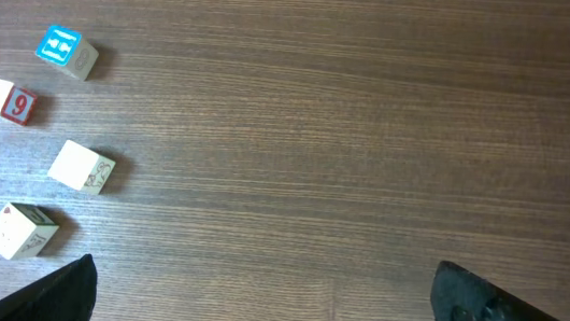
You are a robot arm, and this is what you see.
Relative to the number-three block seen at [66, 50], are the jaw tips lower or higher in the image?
Lower.
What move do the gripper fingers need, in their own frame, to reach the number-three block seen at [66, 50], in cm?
Left 16.5 centimetres; up 2.7 centimetres; forward 22.0 centimetres.
